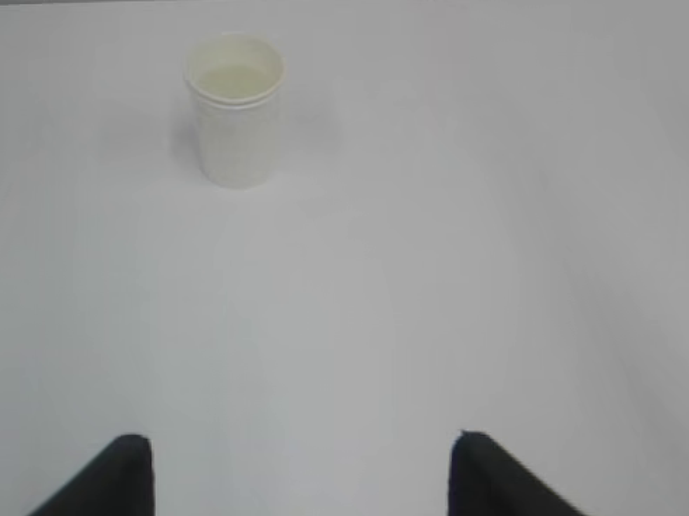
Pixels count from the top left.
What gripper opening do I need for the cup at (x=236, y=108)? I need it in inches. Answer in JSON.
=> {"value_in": 2.1}
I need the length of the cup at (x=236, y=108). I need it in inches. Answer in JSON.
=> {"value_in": 4.1}
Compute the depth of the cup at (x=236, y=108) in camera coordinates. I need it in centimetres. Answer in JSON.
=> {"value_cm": 44.1}
